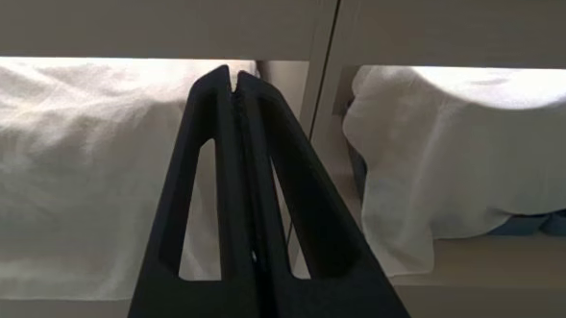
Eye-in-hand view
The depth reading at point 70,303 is eighty-seven centimetres.
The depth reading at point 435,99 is eighty-four centimetres.
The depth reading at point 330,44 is fifty-eight centimetres.
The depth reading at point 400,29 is fifty-seven centimetres.
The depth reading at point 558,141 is eighty-seven centimetres.
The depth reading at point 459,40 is fifty-eight centimetres.
